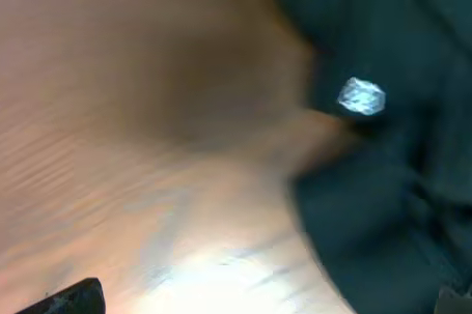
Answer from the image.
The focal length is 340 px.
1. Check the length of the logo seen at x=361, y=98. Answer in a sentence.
The longest measurement of the logo seen at x=361, y=98 is around 2.7 cm.
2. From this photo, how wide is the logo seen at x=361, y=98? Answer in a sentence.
The logo seen at x=361, y=98 measures 1.8 cm across.
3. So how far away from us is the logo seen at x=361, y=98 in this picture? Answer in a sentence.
The scene depth at the logo seen at x=361, y=98 is 19.9 cm.
